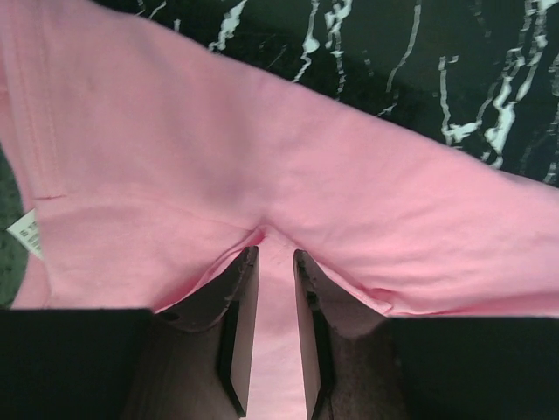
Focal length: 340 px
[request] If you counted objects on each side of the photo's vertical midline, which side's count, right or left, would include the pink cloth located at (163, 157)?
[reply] left
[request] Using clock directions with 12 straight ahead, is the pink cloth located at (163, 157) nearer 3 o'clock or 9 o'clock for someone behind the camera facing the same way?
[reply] 9 o'clock
